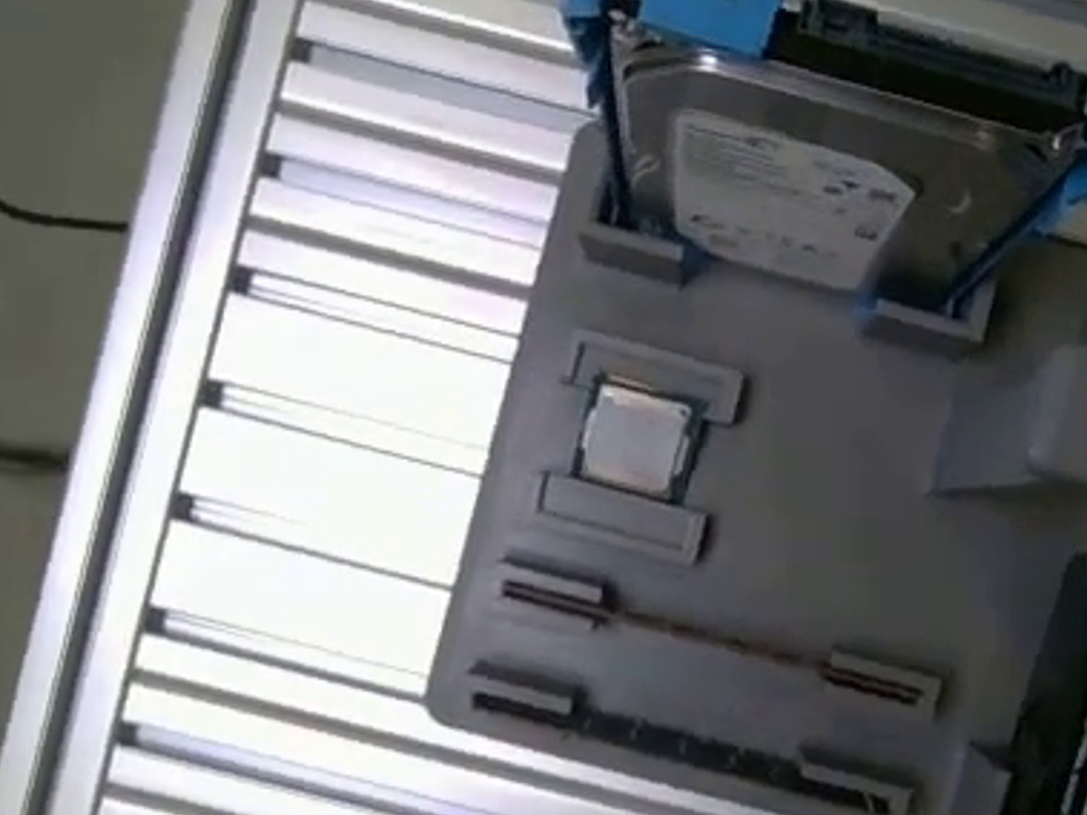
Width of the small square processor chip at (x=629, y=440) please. About 3.5 centimetres.
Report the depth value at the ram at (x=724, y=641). About 37.0 centimetres.
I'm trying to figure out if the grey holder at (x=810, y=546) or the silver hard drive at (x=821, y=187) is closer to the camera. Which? The silver hard drive.
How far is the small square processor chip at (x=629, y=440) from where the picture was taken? About 36.5 centimetres.
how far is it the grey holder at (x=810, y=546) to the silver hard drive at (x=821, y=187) About 13.1 centimetres.
